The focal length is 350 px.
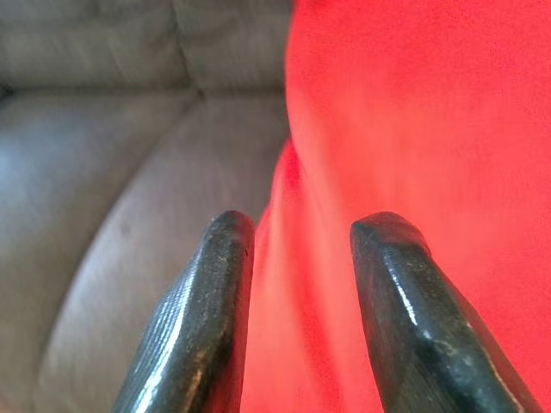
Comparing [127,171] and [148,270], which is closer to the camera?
[148,270]

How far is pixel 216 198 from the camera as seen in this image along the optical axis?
0.432 metres

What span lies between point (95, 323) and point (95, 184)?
8.49 inches

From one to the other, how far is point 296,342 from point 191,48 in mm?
561

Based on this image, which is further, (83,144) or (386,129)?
(83,144)

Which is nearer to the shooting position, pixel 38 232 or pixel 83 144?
pixel 38 232

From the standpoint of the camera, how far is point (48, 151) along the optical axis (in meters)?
0.575

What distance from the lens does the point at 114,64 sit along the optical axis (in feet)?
2.219

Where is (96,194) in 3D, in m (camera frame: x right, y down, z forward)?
(-0.261, -0.015, 0.497)

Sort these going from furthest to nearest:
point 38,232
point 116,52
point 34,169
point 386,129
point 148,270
1. point 116,52
2. point 34,169
3. point 38,232
4. point 148,270
5. point 386,129

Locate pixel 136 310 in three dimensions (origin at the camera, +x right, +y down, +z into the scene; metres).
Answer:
(-0.153, 0.113, 0.373)

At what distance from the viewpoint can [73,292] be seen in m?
0.414

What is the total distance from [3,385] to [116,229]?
0.214 m

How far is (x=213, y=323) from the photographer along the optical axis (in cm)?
5.7

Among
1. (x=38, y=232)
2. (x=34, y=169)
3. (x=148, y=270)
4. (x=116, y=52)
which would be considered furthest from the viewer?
(x=116, y=52)

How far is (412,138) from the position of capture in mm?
269

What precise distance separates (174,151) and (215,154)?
0.261 feet

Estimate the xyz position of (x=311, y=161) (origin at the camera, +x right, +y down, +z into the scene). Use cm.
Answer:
(2.8, -3.8, 30.3)

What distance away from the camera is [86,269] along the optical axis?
0.427 m

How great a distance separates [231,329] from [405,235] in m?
0.043

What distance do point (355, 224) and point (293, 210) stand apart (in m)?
0.202

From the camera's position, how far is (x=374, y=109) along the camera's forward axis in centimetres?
30.7

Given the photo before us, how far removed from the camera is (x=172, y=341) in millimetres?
55
